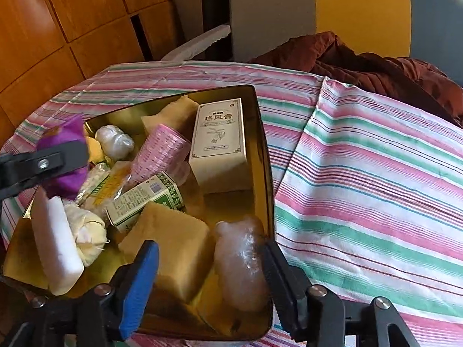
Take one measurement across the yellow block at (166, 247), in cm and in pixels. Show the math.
Real size ≈ 7.1 cm
Edges: (132, 228), (209, 271)
Apparent size = √((209 − 132)² + (271 − 228)²) = 88 px
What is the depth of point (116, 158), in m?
0.313
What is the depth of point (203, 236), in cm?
16.9
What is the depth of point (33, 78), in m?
0.643
